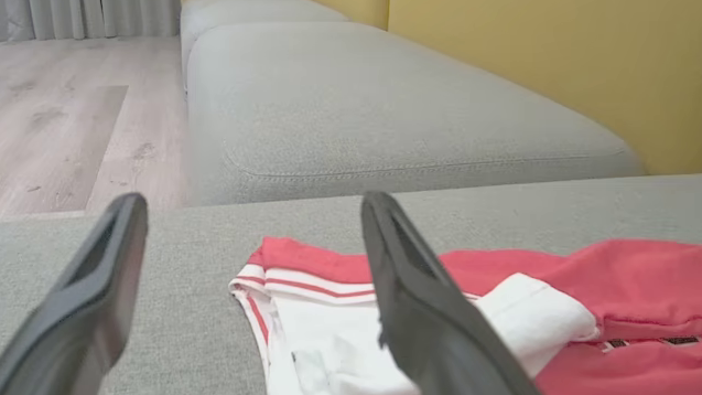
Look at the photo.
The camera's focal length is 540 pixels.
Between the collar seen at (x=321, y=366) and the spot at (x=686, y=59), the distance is 69 cm.
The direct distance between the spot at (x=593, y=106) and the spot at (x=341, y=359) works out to 76 cm.
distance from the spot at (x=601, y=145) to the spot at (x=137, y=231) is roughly 74 cm
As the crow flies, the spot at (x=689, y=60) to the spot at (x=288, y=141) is 50 cm.
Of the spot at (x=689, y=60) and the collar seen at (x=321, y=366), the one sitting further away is the spot at (x=689, y=60).
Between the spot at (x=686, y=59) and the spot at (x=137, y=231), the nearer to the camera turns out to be the spot at (x=137, y=231).
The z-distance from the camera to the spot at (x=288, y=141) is 65 cm.
